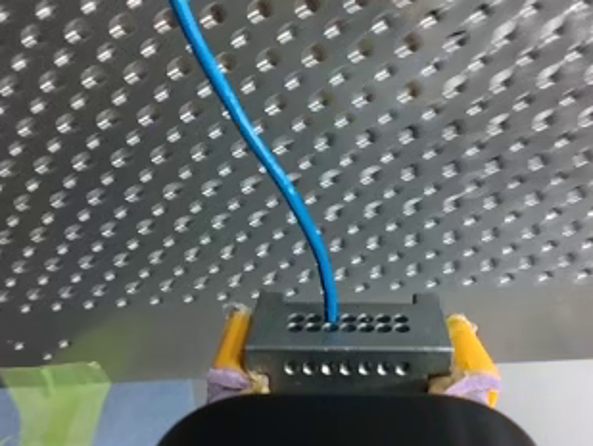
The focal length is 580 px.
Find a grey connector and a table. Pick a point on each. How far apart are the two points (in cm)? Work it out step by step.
Grey connector: at (344, 341), depth ≈ 11.6 cm
Table: at (555, 145), depth ≈ 26.8 cm
Offset in the image plane ≈ 11.8 cm
Depth offset = 26.8 − 11.6 = 15.2 cm
Distance = √(offset in the image plane² + depth offset²) = √(11.8² + 15.2²) = 19.2 cm
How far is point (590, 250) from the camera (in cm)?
30.1
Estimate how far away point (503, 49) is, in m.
0.243
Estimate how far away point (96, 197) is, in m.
0.299
